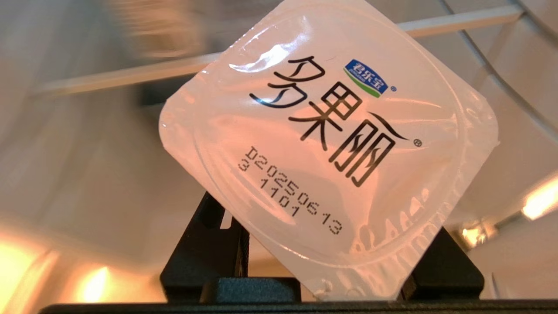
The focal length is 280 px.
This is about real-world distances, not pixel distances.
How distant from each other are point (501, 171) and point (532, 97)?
0.201ft

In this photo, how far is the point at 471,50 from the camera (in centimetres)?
20.0

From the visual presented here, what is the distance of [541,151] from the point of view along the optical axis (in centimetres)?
16.6

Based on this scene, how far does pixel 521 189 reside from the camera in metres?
0.190

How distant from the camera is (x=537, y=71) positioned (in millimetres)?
154

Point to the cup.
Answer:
(331, 148)

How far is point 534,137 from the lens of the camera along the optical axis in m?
0.168

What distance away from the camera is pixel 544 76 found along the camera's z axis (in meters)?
0.151

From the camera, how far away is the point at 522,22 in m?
0.157

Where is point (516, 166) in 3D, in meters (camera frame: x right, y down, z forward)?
(0.157, 0.006, 0.187)

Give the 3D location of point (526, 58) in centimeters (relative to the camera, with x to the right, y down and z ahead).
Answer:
(13.8, -5.6, 15.8)

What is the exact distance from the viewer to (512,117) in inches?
7.05

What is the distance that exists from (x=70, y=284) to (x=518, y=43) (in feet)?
1.536

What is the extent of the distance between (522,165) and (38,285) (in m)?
0.459
